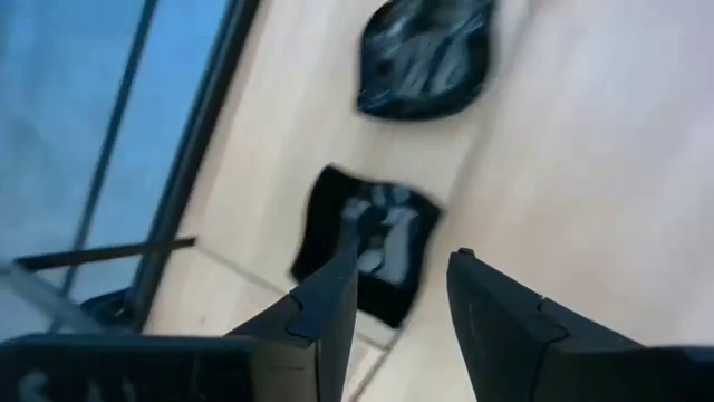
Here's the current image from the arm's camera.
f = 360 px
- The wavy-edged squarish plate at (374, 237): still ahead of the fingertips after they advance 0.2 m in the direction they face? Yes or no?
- no
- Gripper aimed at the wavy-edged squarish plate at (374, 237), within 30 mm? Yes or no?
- no
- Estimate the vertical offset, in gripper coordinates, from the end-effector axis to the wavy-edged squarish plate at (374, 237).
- 0.063 m down
